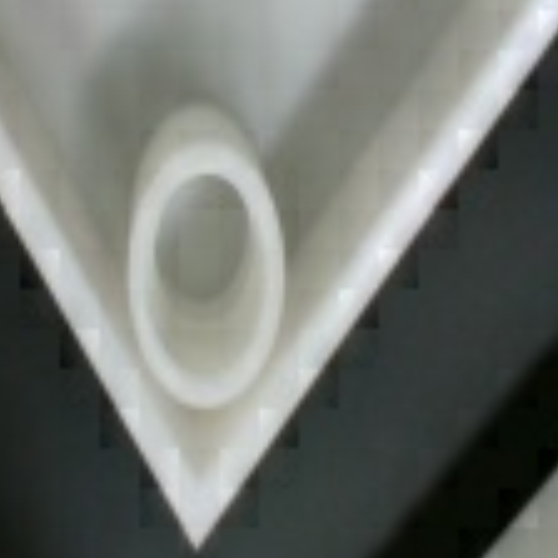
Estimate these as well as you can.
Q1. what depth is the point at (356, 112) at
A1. Its depth is about 18.8 cm.

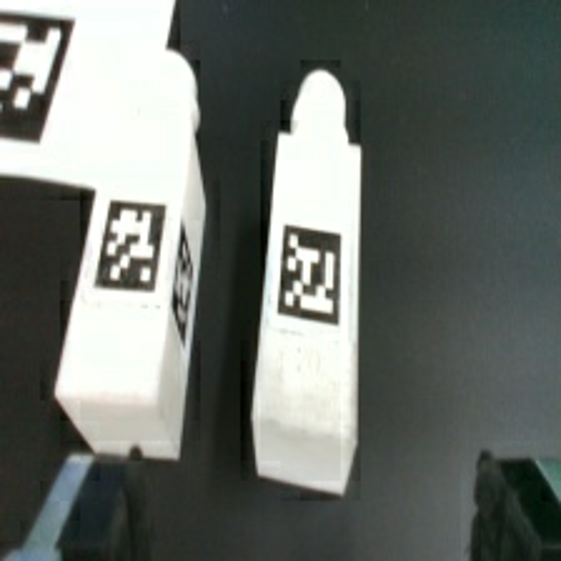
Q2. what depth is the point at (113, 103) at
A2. Its depth is about 18.9 cm.

